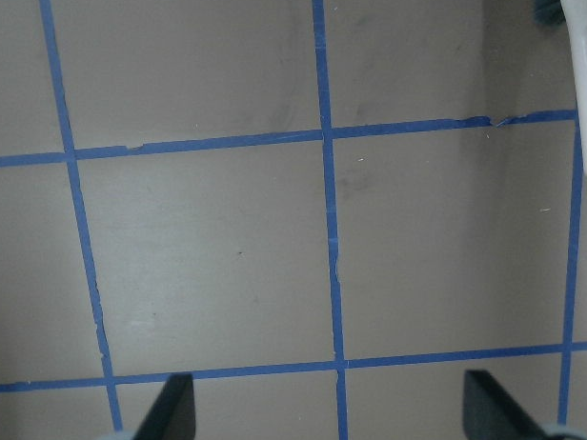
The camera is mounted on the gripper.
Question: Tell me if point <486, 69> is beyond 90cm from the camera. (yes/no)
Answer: no

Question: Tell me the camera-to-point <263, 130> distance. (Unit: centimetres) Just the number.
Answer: 41.5

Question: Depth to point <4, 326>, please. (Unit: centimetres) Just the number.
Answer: 46.1

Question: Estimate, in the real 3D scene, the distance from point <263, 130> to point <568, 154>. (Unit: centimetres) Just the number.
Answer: 29.1

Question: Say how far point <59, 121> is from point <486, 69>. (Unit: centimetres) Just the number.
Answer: 39.9

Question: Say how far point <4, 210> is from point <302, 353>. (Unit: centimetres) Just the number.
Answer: 33.2

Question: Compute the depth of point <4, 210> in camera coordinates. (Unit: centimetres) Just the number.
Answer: 43.4

